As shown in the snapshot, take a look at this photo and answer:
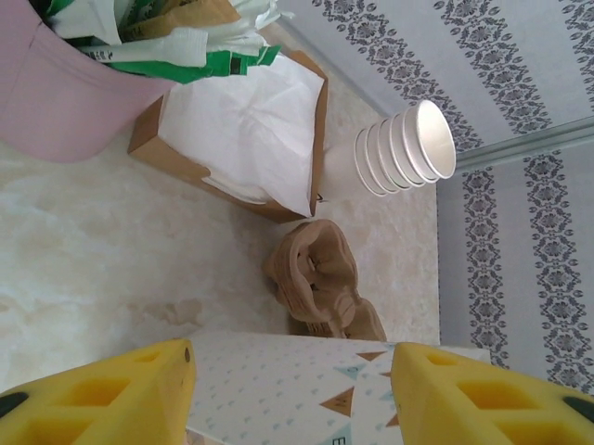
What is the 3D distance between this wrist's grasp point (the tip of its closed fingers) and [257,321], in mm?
340

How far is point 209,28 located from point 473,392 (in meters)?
0.189

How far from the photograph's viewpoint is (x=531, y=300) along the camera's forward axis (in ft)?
2.349

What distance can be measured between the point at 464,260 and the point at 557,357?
254 mm

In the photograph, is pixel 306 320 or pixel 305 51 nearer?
pixel 306 320

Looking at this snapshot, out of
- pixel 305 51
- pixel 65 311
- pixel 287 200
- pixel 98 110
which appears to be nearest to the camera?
pixel 98 110

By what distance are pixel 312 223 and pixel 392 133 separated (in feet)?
0.426

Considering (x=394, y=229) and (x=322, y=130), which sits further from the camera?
(x=394, y=229)

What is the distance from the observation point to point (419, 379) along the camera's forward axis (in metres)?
0.076

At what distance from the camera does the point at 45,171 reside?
0.293 meters

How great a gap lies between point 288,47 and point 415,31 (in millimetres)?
209

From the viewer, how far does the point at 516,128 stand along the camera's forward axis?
0.773 m

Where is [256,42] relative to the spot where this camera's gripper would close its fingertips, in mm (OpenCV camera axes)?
(-17, -124, 84)

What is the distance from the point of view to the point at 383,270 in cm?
63.5

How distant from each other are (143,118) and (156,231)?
4.19 inches

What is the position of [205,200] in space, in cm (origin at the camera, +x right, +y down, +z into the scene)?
(-9.3, -2.7, 39.8)

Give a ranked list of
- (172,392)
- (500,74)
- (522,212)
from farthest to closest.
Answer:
(522,212)
(500,74)
(172,392)

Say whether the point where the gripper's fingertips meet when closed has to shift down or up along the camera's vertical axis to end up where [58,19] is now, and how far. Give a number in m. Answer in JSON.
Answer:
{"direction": "up", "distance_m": 0.128}

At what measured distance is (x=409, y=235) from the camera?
724mm

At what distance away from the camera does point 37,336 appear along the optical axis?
0.272m

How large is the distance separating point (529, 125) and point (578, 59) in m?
0.180

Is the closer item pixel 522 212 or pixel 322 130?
pixel 322 130

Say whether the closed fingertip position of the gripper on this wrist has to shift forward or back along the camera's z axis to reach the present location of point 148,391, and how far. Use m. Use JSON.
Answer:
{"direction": "back", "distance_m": 0.026}

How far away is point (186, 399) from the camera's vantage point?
8.9 centimetres

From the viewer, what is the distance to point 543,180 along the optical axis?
764 mm

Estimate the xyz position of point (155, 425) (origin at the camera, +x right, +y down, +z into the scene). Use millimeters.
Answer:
(-26, 39, 70)

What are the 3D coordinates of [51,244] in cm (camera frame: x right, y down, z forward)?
(-19.1, 1.5, 28.8)
